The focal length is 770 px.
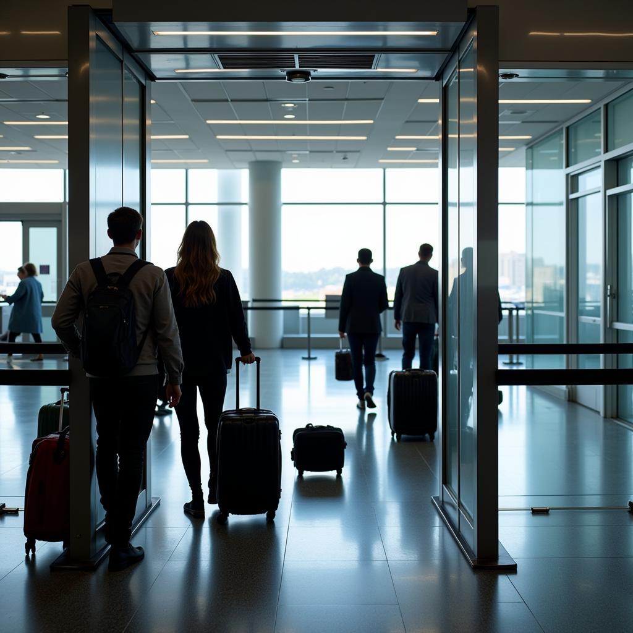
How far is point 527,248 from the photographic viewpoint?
11164 millimetres

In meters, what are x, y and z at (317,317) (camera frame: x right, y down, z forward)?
(0.02, 0.02, 17.31)

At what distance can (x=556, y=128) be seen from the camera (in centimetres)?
1022

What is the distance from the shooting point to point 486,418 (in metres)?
3.85

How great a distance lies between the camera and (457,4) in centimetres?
392

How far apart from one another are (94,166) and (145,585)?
208cm

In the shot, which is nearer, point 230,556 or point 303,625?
point 303,625

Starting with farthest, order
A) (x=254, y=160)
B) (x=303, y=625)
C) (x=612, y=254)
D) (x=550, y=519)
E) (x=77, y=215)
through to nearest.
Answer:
(x=254, y=160), (x=612, y=254), (x=550, y=519), (x=77, y=215), (x=303, y=625)

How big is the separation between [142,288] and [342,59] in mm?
1879

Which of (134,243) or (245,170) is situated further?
(245,170)

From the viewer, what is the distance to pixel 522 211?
1769 centimetres

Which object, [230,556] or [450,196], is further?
[450,196]

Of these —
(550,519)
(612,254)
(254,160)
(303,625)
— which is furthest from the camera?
(254,160)

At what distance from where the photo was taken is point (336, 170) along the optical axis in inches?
696

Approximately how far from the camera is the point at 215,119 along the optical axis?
1119 cm

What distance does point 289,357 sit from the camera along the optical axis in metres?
14.6

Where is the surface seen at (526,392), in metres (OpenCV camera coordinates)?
(2.87, 1.04, 10.46)

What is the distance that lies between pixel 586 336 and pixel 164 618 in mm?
7256

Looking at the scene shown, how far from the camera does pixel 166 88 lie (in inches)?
359

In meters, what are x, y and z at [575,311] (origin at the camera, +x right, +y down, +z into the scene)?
(3.25, -0.06, 9.63)

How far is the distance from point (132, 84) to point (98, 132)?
88cm

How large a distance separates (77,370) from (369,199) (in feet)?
47.1

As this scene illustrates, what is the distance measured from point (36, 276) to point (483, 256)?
11771 millimetres
